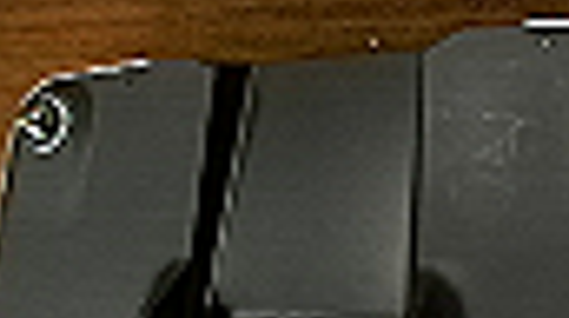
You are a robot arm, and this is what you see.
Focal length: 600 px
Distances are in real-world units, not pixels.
Going straight from pixel (23, 49) to pixel (525, 268) covers 91.0cm.
The z-distance from the camera to pixel (519, 29) is 43.2cm.
The z-distance from the camera to pixel (181, 9) is 92.1cm.
From the look of it, pixel (519, 16) is 69.6cm from the camera.
The depth of pixel (525, 268) is 38.7cm.
Comparing pixel (23, 49) and pixel (506, 109), the more distant object is pixel (23, 49).
Relative to the camera, pixel (254, 9) sits at a depth of 86.6cm.
